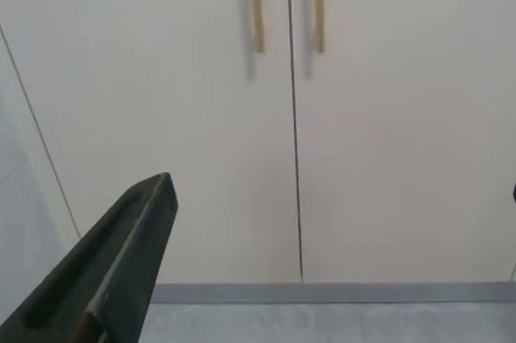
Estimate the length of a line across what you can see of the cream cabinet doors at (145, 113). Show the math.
Real span ≈ 38.4 cm
Endpoints: (37, 118), (293, 107)
Span in pixels = sqrt((293 - 37)^2 + (118 - 107)^2) = 256 px
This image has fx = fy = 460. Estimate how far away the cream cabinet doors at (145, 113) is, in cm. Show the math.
Distance from the camera = focal length * real span / span in pixels = 460 * 38.4 / 256 = 69.0 cm
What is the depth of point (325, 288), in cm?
95.6
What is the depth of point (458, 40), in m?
0.629
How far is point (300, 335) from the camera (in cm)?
91.7
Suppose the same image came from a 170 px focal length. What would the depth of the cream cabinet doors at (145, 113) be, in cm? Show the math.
Distance from the camera = focal length * real span / span in pixels = 170 * 38.4 / 256 = 25.5 cm
